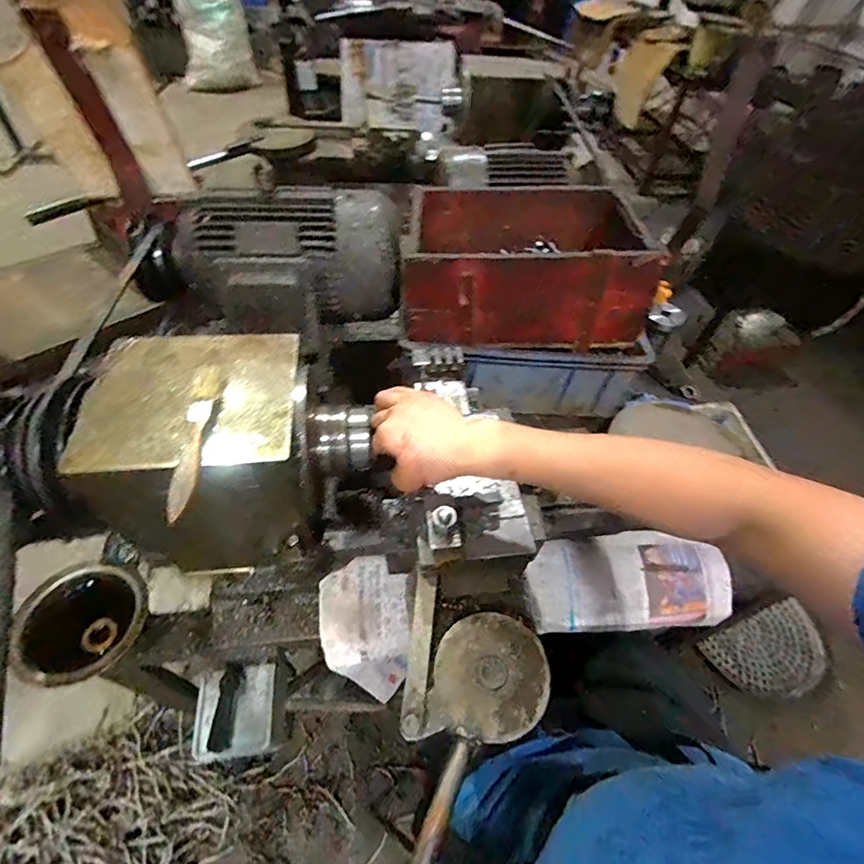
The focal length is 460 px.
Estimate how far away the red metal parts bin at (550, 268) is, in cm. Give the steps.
Opposite edges: (402, 268), (666, 268)
Physical span ≈ 41.5 cm
Span in pixels = 666 - 402 = 264 px
Depth = focal length × physical span / span in pixels = 460 × 41.5 / 264 = 72.3 cm
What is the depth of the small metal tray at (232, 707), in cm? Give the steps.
Opposite edges: (236, 664), (236, 759)
Physical span ≈ 11.6 cm
Span in pixels = 759 - 664 = 95 px
Depth = focal length × physical span / span in pixels = 460 × 11.6 / 95 = 56.2 cm
